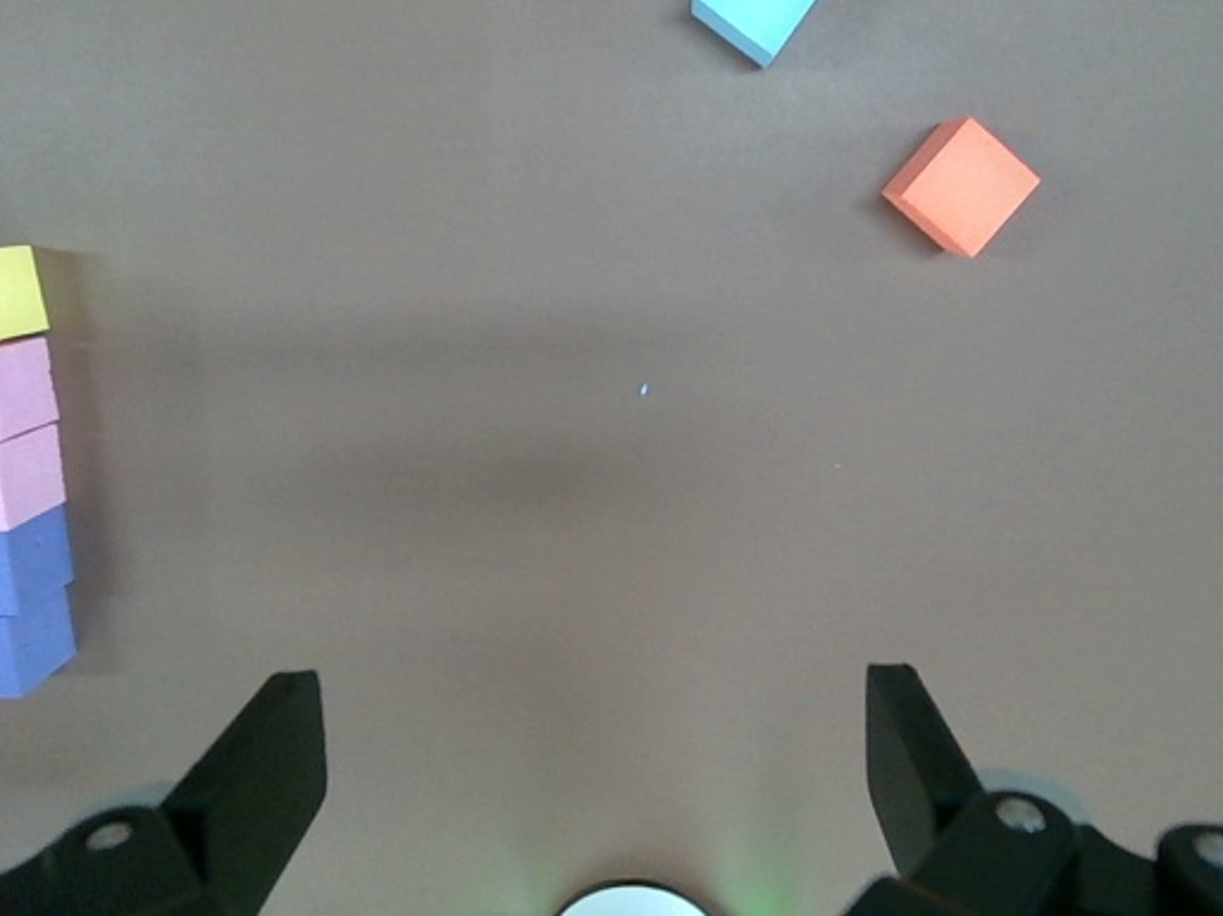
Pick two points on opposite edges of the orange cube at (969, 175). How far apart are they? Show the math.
True size ≈ 6.8 cm
Edge pixels: (922, 230), (999, 142)
Size in pixels = √((999 - 922)² + (230 - 142)²) = 117 px
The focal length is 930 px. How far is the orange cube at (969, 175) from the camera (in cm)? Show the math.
Distance = focal length × true size / size in pixels = 930 × 6.8 / 117 = 54.1 cm
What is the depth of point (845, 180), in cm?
61.6
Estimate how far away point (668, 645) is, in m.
0.677
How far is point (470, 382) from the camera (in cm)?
64.5
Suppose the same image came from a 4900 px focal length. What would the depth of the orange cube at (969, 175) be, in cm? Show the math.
Distance = focal length × true size / size in pixels = 4900 × 6.8 / 117 = 284.8 cm
